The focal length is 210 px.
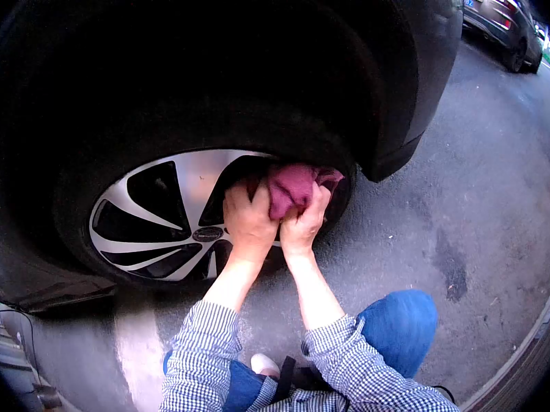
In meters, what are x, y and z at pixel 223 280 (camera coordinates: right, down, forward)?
(-0.080, 0.118, 0.314)

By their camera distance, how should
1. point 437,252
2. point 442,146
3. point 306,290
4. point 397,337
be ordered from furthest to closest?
point 442,146, point 437,252, point 306,290, point 397,337

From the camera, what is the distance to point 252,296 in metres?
0.70

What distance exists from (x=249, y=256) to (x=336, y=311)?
170mm

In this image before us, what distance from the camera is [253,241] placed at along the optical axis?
30.7cm

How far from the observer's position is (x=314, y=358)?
27.4cm

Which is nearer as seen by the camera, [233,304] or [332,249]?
[233,304]

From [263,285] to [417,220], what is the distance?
620 millimetres

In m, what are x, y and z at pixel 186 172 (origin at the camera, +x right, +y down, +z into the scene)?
(-0.115, -0.043, 0.255)

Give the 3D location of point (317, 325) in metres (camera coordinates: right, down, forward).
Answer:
(0.068, 0.192, 0.296)

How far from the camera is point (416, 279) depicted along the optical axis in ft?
1.91

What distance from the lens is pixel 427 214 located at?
66.7 cm

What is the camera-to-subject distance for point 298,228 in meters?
0.32

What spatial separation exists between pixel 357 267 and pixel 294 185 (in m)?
0.51

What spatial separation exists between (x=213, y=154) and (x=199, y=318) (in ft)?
0.77

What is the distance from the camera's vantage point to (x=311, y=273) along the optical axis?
0.33 metres

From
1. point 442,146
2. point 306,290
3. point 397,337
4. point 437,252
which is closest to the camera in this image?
point 397,337

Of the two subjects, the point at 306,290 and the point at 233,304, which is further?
the point at 306,290

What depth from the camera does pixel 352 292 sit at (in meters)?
0.63

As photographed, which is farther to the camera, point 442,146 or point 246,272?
point 442,146

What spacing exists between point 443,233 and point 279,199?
0.72m

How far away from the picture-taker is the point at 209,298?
290mm

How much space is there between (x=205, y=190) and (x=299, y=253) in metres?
0.17
